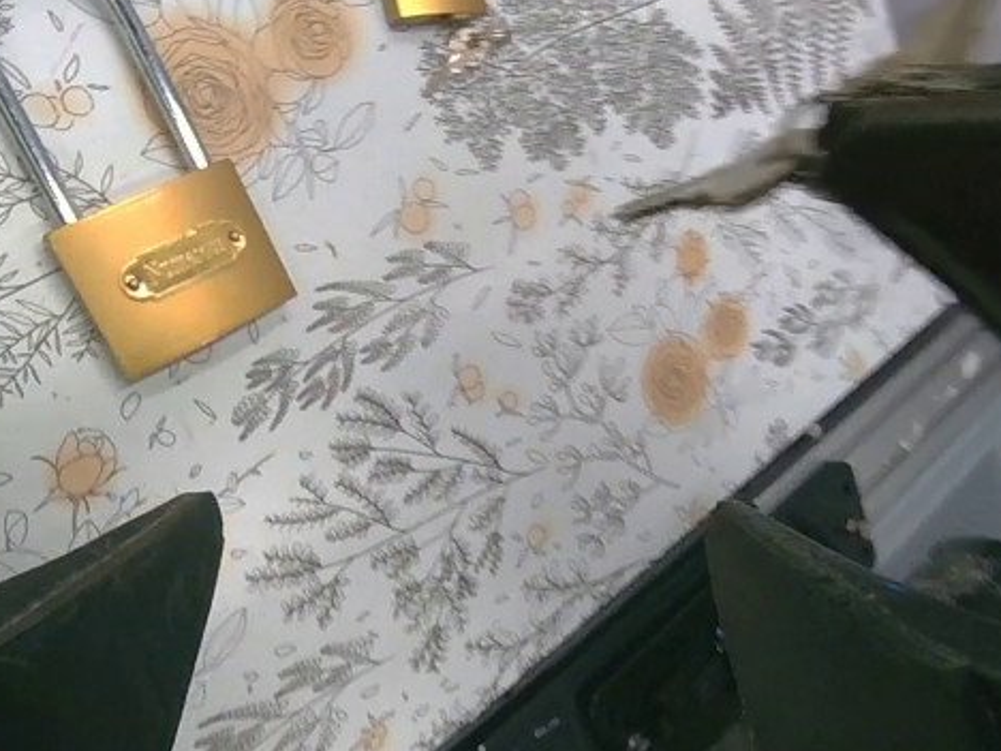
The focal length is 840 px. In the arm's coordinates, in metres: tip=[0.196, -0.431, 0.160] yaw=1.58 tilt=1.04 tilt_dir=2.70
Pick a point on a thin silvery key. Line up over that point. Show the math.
Thin silvery key: at (777, 165)
Spot straight below the gripper: (207, 479)
Offset right in the image ≈ 0.035 m
Offset up in the image ≈ 0.059 m
Image right, in the arm's axes = (cos(yaw), sin(yaw)) = (cos(1.58), sin(1.58)) = (-0.009, 1.000)
Image up, in the arm's axes = (-sin(yaw), cos(yaw)) = (-1.000, -0.009)
Move = offset right · image right + offset up · image up = 0.035 · (-0.009, 1.000) + 0.059 · (-1.000, -0.009) = (-0.059, 0.034) m
Target = tip + move = (0.196, -0.431) + (-0.059, 0.034) = (0.137, -0.397) m
Length of the move = √((-0.059)² + 0.034²) = 0.068 m
Lined up before moving (within 0.02 m)? 0.068 ≥ 0.02, so no
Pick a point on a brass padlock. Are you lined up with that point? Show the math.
Brass padlock: at (174, 266)
Spot straight below the gripper: (207, 479)
Offset right in the image ≈ -0.015 m
Offset up in the image ≈ 0.061 m
Image right, in the arm's axes = (cos(yaw), sin(yaw)) = (cos(1.58), sin(1.58)) = (-0.009, 1.000)
Image up, in the arm's axes = (-sin(yaw), cos(yaw)) = (-1.000, -0.009)
Move = offset right · image right + offset up · image up = -0.015 · (-0.009, 1.000) + 0.061 · (-1.000, -0.009) = (-0.061, -0.016) m
Target = tip + move = (0.196, -0.431) + (-0.061, -0.016) = (0.135, -0.447) m
Length of the move = √((-0.061)² + (-0.016)²) = 0.063 m
Lined up (within 0.02 m)? 0.063 ≥ 0.02, so no
